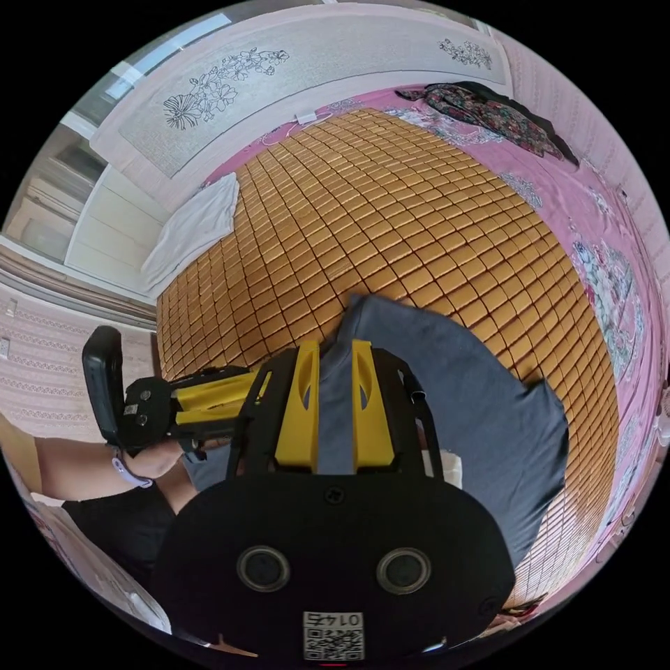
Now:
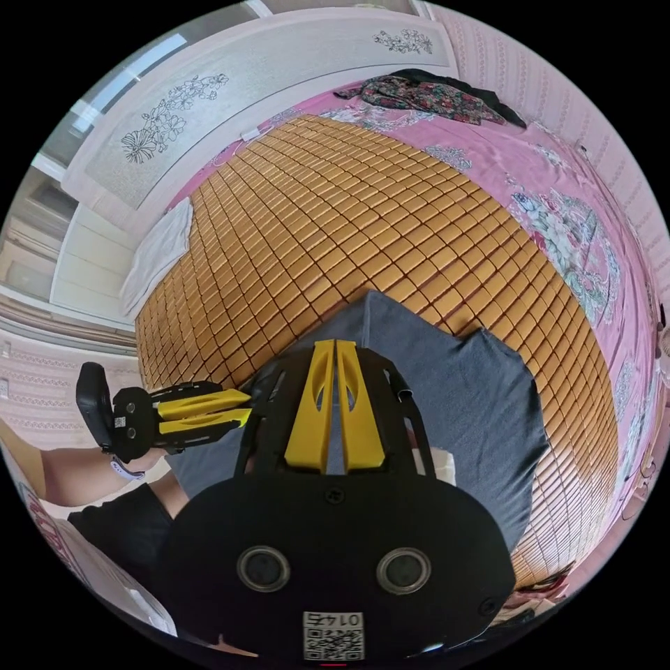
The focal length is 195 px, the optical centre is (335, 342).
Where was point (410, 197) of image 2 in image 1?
[493, 227]
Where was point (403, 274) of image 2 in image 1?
[486, 312]
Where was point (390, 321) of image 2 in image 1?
[470, 359]
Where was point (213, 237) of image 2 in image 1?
[266, 221]
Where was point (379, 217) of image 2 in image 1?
[465, 242]
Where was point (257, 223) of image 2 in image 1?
[324, 216]
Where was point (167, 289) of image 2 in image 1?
[201, 270]
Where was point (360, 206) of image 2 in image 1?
[445, 225]
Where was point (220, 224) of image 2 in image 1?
[273, 207]
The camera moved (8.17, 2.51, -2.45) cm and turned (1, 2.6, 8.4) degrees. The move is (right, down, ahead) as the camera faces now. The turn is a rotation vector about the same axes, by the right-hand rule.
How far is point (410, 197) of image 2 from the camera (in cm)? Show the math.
Same point in image 1: (493, 227)
Lens distortion: too large to triangulate
Depth ≈ 23.7 cm
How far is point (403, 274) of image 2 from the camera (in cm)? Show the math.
Same point in image 1: (486, 312)
Lens distortion: too large to triangulate
Depth ≈ 22.5 cm
